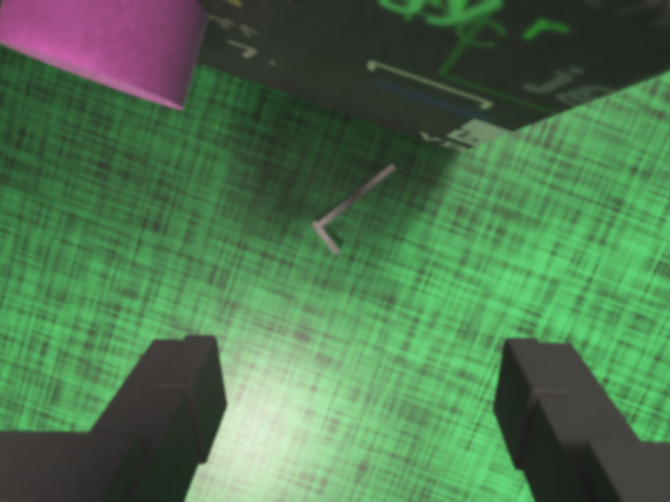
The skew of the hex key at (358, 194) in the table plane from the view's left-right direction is 38°.
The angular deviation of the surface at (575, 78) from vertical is 0°.
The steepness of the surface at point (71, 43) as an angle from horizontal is 15°.
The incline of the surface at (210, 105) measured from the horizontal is 0°.
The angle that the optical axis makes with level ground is 82°.
